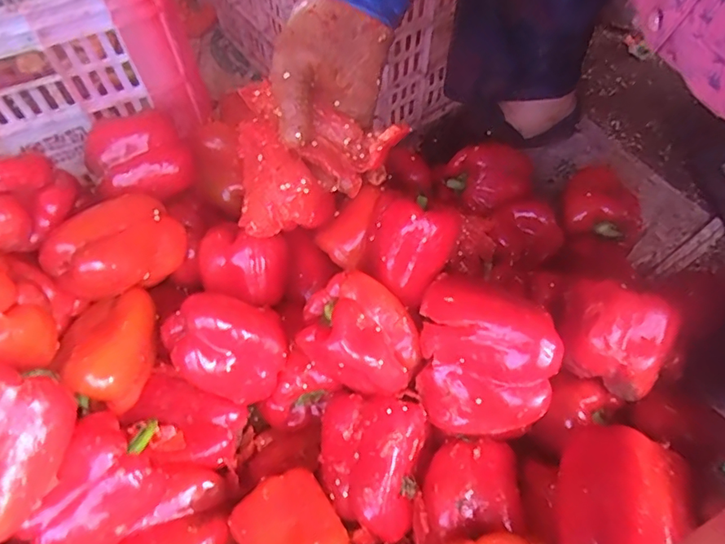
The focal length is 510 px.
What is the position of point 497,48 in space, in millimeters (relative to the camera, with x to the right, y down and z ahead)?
(144, -239, 549)

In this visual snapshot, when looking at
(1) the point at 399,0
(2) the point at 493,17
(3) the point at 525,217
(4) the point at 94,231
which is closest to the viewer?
(1) the point at 399,0

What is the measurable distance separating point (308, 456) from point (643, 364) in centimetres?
31.9

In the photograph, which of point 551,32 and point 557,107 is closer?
point 551,32

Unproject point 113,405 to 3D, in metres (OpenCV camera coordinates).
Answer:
(-0.210, 0.113, 0.434)

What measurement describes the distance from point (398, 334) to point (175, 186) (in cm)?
28.0

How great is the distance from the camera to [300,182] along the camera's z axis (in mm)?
380

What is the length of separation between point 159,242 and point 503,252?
362 mm

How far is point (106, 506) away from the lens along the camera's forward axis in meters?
0.36

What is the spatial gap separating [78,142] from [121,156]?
0.321 feet

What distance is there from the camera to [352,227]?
0.54 m

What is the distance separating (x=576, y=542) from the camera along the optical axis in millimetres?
375

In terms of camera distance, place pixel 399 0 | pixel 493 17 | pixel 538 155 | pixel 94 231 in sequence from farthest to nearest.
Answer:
pixel 538 155
pixel 493 17
pixel 94 231
pixel 399 0

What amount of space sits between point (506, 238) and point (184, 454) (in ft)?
1.32

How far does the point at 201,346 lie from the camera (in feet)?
1.45

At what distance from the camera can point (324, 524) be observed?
16.63 inches

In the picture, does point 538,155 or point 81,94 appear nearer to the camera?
point 81,94

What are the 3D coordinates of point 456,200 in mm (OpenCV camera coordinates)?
(118, -89, 643)

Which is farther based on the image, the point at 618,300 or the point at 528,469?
the point at 528,469

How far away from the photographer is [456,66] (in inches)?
23.33

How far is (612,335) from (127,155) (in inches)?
18.76

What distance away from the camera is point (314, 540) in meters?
0.41

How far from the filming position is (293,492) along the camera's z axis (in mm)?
431
